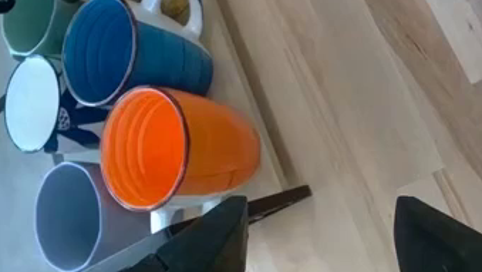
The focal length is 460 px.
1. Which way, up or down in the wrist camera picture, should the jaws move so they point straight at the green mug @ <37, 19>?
Up
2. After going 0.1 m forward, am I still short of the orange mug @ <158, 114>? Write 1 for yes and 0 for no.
1
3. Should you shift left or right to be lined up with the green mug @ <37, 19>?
Left
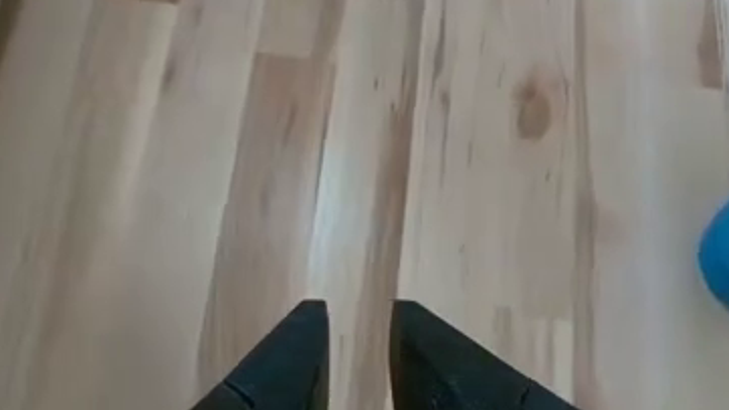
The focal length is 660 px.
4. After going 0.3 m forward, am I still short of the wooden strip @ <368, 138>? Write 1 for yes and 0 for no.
0
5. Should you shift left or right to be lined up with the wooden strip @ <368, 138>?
Right
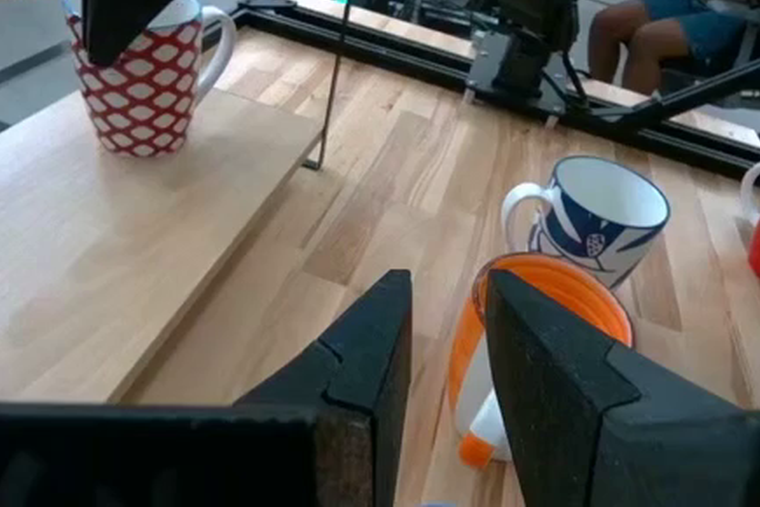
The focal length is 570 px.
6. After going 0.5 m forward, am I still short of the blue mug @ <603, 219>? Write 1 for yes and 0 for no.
0
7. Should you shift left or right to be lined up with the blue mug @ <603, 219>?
Right
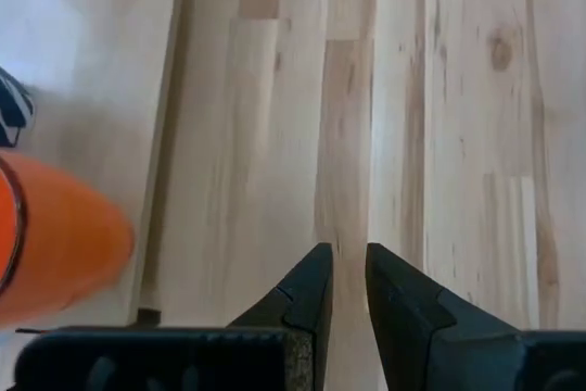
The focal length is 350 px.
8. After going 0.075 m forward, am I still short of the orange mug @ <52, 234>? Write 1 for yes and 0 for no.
0
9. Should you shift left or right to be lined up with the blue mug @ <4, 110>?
Left
